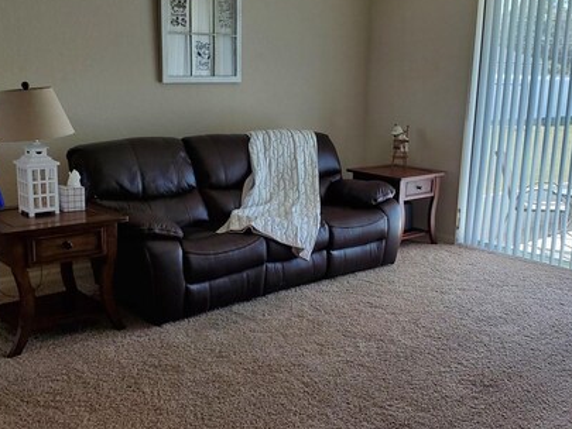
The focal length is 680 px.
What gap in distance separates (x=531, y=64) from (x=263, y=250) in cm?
241

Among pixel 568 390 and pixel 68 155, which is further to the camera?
pixel 68 155

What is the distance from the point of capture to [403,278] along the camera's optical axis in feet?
15.0

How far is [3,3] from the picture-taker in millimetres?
4031

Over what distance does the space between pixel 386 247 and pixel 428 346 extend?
1384 millimetres

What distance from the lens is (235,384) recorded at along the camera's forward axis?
3053 mm

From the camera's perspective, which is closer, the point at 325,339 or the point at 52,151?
the point at 325,339

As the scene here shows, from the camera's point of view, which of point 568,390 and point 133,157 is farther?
point 133,157

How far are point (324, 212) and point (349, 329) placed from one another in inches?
44.8

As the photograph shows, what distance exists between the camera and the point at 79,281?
4491 millimetres

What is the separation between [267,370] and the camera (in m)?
3.18

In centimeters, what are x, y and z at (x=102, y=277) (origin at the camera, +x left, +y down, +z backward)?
(94, 32, -360)

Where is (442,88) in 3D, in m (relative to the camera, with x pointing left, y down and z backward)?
(-1.26, -1.01, -5.39)

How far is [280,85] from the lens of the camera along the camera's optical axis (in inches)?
213

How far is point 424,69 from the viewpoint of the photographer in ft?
18.1

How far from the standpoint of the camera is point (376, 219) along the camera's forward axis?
4.65m

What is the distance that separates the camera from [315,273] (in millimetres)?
4360

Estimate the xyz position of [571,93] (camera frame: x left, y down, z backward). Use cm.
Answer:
(-197, -84, -459)

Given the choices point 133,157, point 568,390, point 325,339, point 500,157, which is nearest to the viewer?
point 568,390

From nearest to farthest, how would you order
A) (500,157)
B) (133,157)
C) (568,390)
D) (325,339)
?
1. (568,390)
2. (325,339)
3. (133,157)
4. (500,157)

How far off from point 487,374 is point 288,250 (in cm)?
150

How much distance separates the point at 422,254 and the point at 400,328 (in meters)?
1.55

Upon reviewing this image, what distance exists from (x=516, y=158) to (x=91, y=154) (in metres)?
2.97
